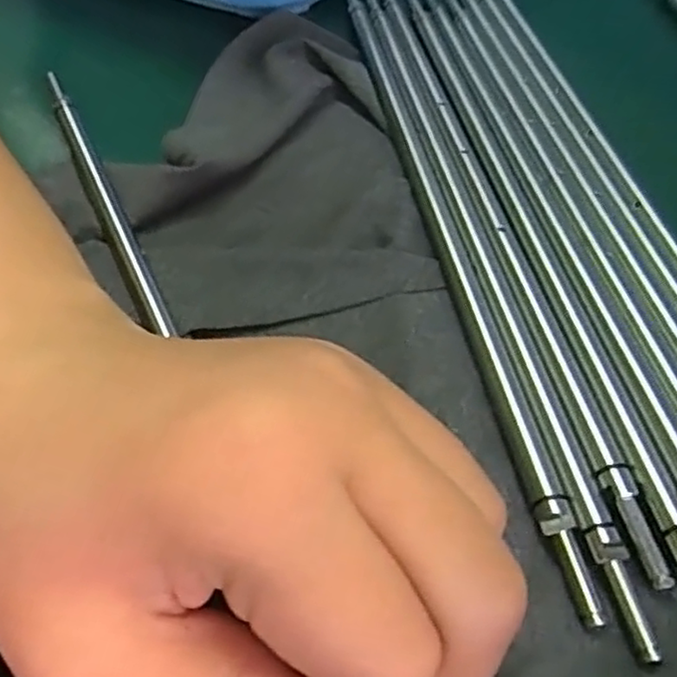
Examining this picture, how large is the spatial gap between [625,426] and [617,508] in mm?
21

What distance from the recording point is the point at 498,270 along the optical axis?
0.19 m

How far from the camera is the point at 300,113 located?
0.25 meters

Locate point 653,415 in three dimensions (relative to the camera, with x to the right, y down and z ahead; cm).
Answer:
(7.5, 1.9, 16.1)

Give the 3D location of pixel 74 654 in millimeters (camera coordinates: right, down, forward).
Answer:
(-42, 50, 108)

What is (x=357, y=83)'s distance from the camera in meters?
0.26

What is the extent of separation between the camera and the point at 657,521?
145mm

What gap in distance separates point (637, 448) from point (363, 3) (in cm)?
23.0

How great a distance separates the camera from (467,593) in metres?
0.10

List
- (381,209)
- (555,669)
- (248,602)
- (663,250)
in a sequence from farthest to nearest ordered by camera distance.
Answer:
1. (381,209)
2. (663,250)
3. (555,669)
4. (248,602)

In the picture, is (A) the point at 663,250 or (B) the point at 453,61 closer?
(A) the point at 663,250

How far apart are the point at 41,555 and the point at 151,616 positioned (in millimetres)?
21

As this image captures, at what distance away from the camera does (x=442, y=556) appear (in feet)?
0.33

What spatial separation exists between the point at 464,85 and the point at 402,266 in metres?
0.09

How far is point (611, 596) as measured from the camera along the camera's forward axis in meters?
0.14

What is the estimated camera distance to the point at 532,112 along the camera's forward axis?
0.24 meters

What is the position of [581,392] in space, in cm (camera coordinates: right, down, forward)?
(6.0, 1.3, 16.7)

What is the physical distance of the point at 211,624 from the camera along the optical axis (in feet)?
0.39

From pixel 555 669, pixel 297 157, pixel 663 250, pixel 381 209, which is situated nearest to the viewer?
pixel 555 669

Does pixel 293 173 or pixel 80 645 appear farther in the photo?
pixel 293 173

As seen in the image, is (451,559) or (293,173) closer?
(451,559)

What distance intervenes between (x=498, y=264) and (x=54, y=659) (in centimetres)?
14.4

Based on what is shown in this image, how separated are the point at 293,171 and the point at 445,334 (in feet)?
0.28
